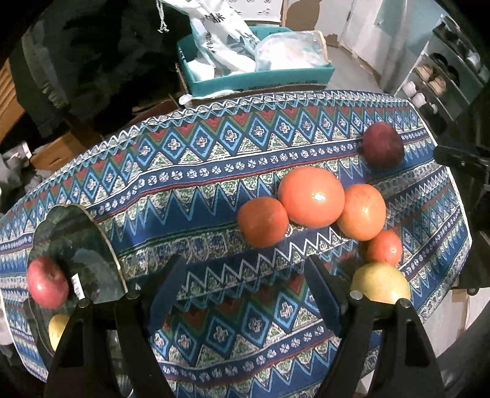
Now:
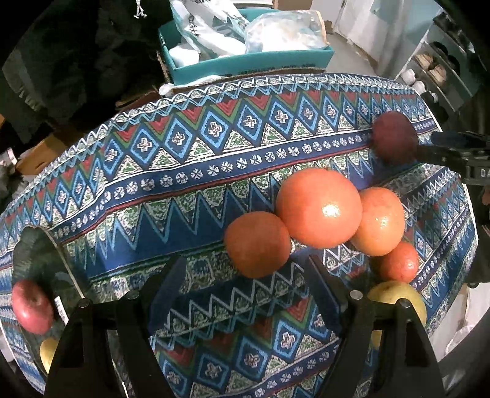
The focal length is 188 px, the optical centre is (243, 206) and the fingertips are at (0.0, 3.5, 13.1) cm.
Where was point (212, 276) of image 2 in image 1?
[225, 249]
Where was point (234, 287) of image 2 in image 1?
[243, 259]
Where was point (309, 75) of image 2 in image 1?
[309, 92]
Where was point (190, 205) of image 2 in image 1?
[211, 193]
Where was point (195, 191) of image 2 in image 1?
[214, 183]
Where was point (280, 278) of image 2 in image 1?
[281, 255]
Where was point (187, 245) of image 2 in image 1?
[207, 223]
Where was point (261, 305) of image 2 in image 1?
[264, 276]
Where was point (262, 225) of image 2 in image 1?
[267, 209]
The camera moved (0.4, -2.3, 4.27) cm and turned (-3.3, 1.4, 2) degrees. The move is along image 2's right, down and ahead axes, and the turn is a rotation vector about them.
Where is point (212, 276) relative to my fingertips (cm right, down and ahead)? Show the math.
In image 1: (225, 249)
Lens distortion: too large to triangulate
Depth by eye ≈ 13.8 cm
Right of the camera ≈ -2.5 cm
Down from the camera ≈ 5.5 cm
From the fingertips = (right, down, depth) - fingertips = (-2.5, 5.5, 13.8) - (0.0, 3.5, 13.1) = (-2.5, 2.0, 0.7) cm
Is that point where the fingertips would close? no
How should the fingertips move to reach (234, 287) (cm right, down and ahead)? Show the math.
In image 1: (243, 259)
Lens distortion: too large to triangulate
Depth by eye ≈ 14.0 cm
Right of the camera ≈ -0.7 cm
Down from the camera ≈ 6.5 cm
From the fingertips = (right, down, depth) - fingertips = (-0.7, 6.5, 14.0) - (0.0, 3.5, 13.1) = (-0.7, 3.0, 0.9) cm
Is that point where the fingertips would close? no
